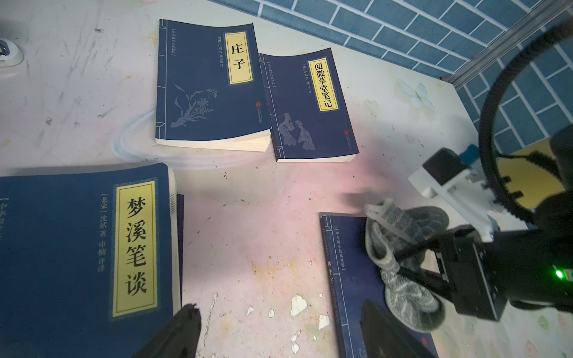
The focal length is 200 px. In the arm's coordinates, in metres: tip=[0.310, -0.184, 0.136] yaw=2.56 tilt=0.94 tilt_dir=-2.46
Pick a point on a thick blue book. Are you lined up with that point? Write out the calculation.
Thick blue book: pixel (78, 248)
Where the gripper would land if lowered vertically: (233, 294)
Gap right in the image ~ -0.120 m
Gap up in the image ~ 0.031 m
Image right, in the arm's axes = (cos(yaw), sin(yaw)) = (cos(2.56), sin(2.56)) = (-0.836, 0.549)
Image up, in the arm's axes = (-sin(yaw), cos(yaw)) = (-0.549, -0.836)
Move = gap right * image right + gap up * image up = -0.120 * (-0.836, 0.549) + 0.031 * (-0.549, -0.836) = (0.083, -0.092) m
Target = tip + move = (0.310, -0.184) + (0.083, -0.092) = (0.393, -0.276) m
Distance to move = sqrt(0.083**2 + (-0.092)**2) = 0.124 m
Lined up (within 0.02 m)? 0.124 >= 0.02, so no
